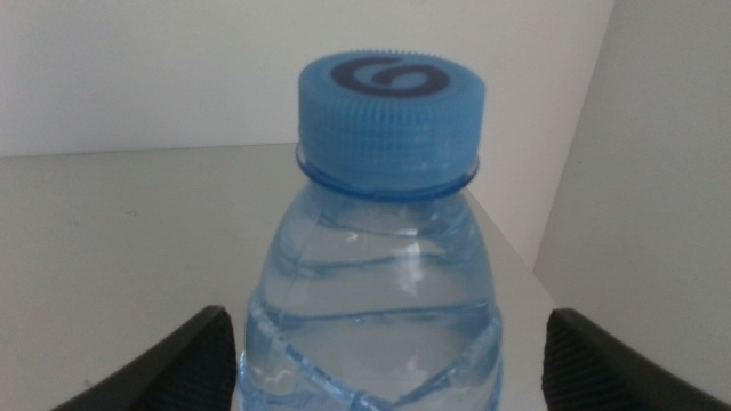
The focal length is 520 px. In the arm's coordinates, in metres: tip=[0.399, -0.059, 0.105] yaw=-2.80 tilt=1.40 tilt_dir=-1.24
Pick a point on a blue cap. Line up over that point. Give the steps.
Blue cap: at (388, 114)
Where the gripper would land: below the image
Gap right in the image ≈ 0.013 m
Gap up in the image ≈ 0.293 m
Image right, in the arm's axes = (cos(yaw), sin(yaw)) = (cos(-2.80), sin(-2.80)) = (-0.942, -0.335)
Image up, in the arm's axes = (-sin(yaw), cos(yaw)) = (0.335, -0.942)
Move = gap right × image right + gap up × image up = 0.013 × (-0.942, -0.335) + 0.293 × (0.335, -0.942) = (0.086, -0.280) m
New position = tip + move = (0.399, -0.059) + (0.086, -0.280) = (0.485, -0.339) m
Distance to move = √(0.086² + (-0.280)²) = 0.293 m
Lined up already (within 0.02 m)? 0.293 ≥ 0.02, so no
